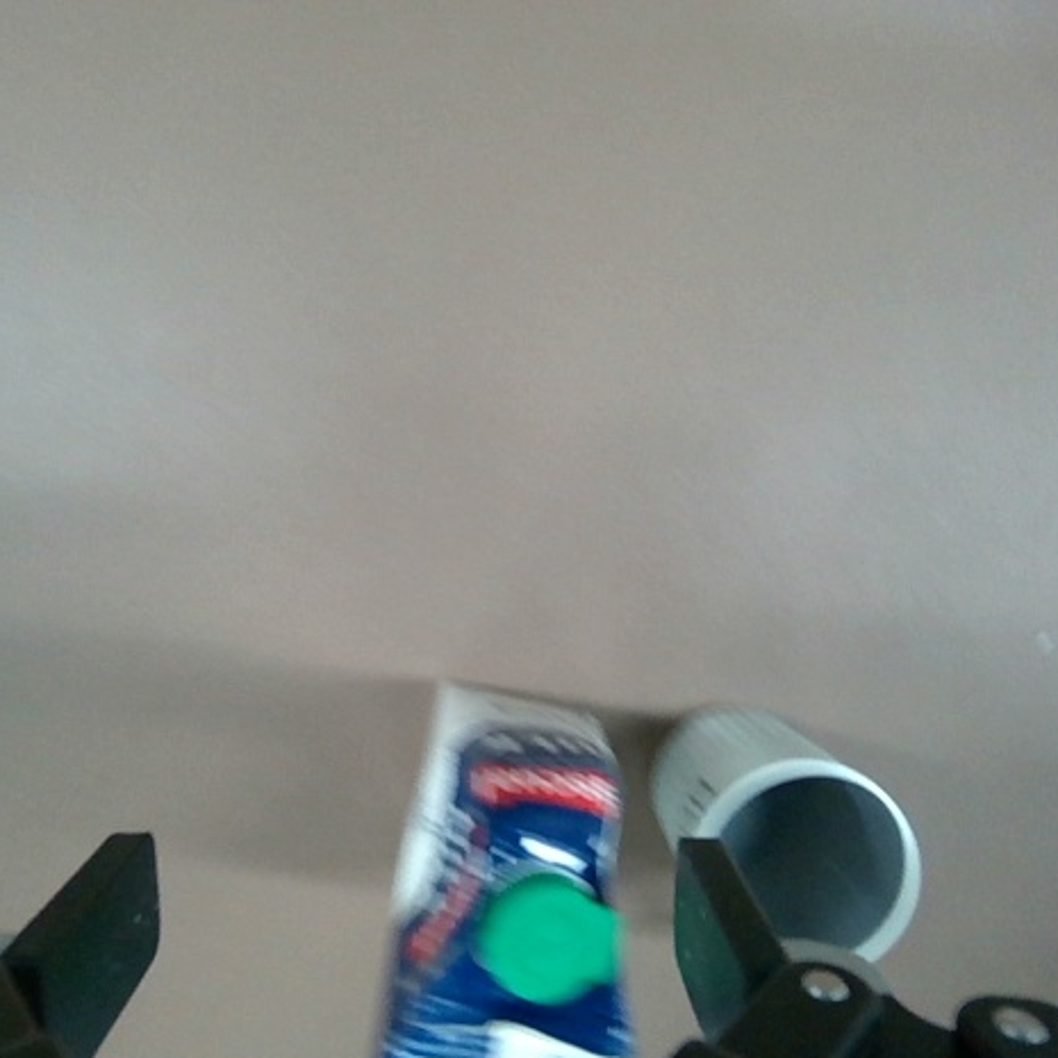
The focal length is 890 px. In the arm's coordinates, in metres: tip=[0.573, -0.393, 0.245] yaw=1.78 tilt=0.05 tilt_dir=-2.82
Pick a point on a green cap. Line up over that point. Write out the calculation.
Green cap: at (547, 938)
Where the gripper would land: (454, 667)
Offset right in the image: about 0.028 m
Offset up in the image: about -0.036 m
Image right, in the arm's axes = (cos(yaw), sin(yaw)) = (cos(1.78), sin(1.78)) = (-0.208, 0.978)
Image up, in the arm's axes = (-sin(yaw), cos(yaw)) = (-0.978, -0.208)
Move = offset right * image right + offset up * image up = 0.028 * (-0.208, 0.978) + (-0.036) * (-0.978, -0.208) = (0.029, 0.035) m
New position = tip + move = (0.573, -0.393) + (0.029, 0.035) = (0.602, -0.358) m
Distance to move = sqrt(0.029^2 + 0.035^2) = 0.045 m
Already lined up (within 0.02 m)? 0.045 >= 0.02, so no
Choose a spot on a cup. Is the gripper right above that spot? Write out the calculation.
Cup: at (824, 852)
Where the gripper would land: (454, 667)
Offset right in the image: about 0.160 m
Offset up in the image: about -0.078 m
Image right, in the arm's axes = (cos(yaw), sin(yaw)) = (cos(1.78), sin(1.78)) = (-0.208, 0.978)
Image up, in the arm's axes = (-sin(yaw), cos(yaw)) = (-0.978, -0.208)
Move = offset right * image right + offset up * image up = 0.160 * (-0.208, 0.978) + (-0.078) * (-0.978, -0.208) = (0.043, 0.173) m
New position = tip + move = (0.573, -0.393) + (0.043, 0.173) = (0.616, -0.220) m
Distance to move = sqrt(0.043^2 + 0.173^2) = 0.178 m
Lined up (within 0.02 m)? 0.178 >= 0.02, so no
